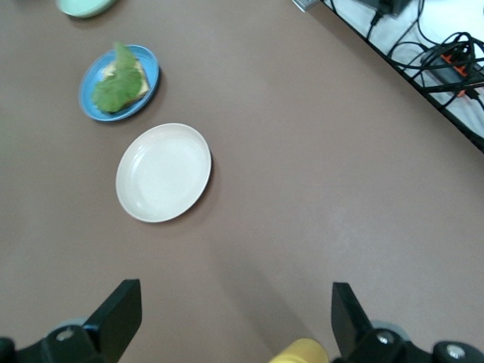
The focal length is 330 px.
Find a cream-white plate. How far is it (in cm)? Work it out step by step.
Pixel: (164, 172)
Opposite edges: (125, 211), (201, 135)
Size in the image = √((201 − 125)² + (211 − 135)²) = 107 px
Physical size ≈ 20.1 cm
Depth = focal length × physical size / size in the image = 330 × 20.1 / 107 = 62.0 cm
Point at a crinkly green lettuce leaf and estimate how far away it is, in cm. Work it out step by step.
Pixel: (115, 90)
Opposite edges: (106, 112), (133, 53)
Size in the image = √((133 − 106)² + (112 − 53)²) = 65 px
Physical size ≈ 14.7 cm
Depth = focal length × physical size / size in the image = 330 × 14.7 / 65 = 74.6 cm
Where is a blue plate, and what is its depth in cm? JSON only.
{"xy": [96, 113], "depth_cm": 71.5}
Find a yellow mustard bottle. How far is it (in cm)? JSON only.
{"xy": [296, 355], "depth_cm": 35.0}
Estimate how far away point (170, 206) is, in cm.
60.0
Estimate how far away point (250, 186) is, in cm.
58.4
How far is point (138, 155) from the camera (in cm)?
65.6
